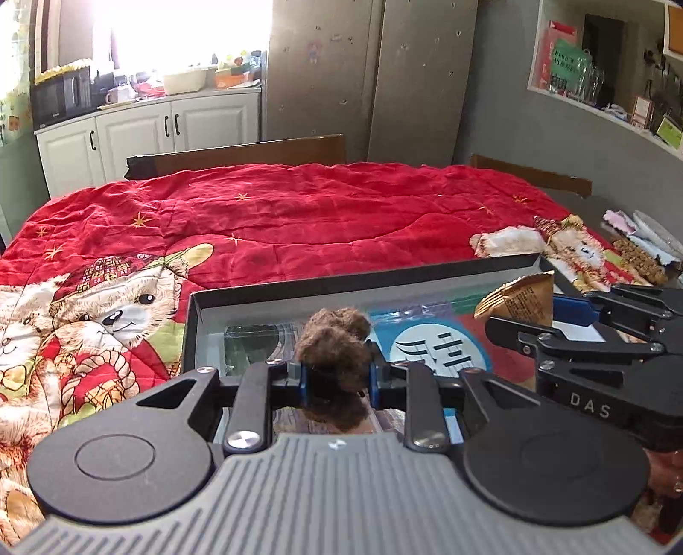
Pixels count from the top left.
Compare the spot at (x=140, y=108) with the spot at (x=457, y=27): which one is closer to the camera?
The spot at (x=457, y=27).
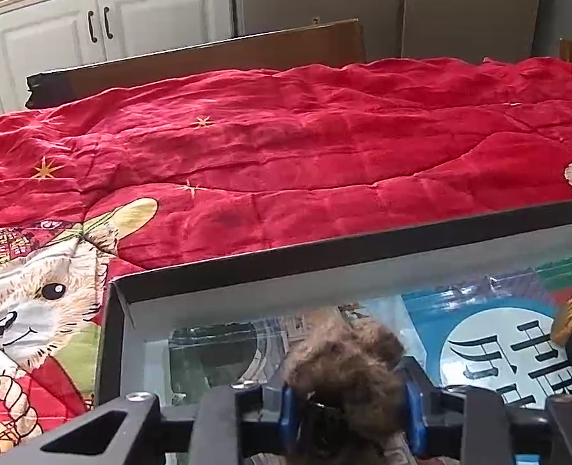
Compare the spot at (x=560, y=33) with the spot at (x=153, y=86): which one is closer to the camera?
The spot at (x=153, y=86).
